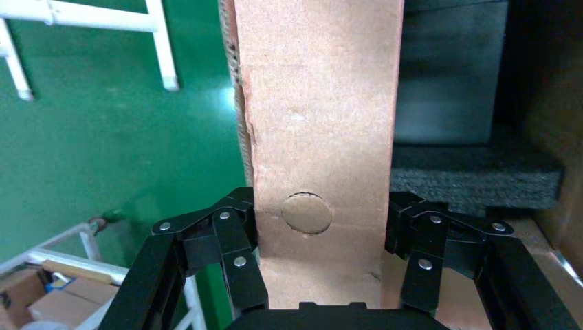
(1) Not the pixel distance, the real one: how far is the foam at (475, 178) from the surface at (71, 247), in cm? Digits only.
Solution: 208.8
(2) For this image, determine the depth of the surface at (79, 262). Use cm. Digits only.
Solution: 125.8
